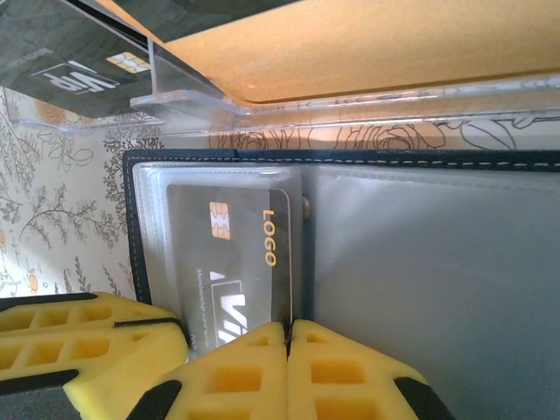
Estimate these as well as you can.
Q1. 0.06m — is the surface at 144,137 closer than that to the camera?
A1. no

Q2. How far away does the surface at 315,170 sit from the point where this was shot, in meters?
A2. It's about 0.092m away.

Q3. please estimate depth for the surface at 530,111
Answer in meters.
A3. 0.067m from the camera.

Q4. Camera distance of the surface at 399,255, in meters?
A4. It's roughly 0.084m from the lens.

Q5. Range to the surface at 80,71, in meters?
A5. The surface at 80,71 sits about 0.102m away.

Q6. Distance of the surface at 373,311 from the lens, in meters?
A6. The surface at 373,311 sits about 0.089m away.

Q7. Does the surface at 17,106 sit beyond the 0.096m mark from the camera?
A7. yes

